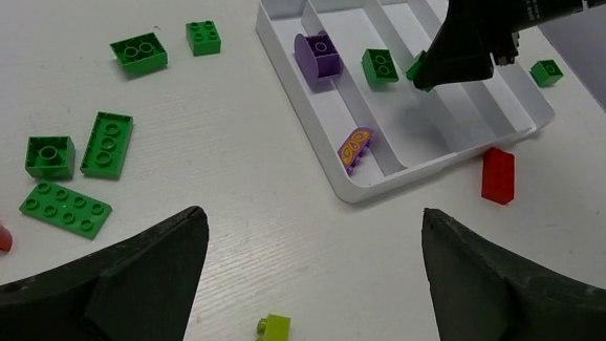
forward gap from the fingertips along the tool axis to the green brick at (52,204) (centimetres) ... 11.6
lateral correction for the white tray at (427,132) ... right
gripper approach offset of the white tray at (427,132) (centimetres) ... 27.8
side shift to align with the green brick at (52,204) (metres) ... left 0.231
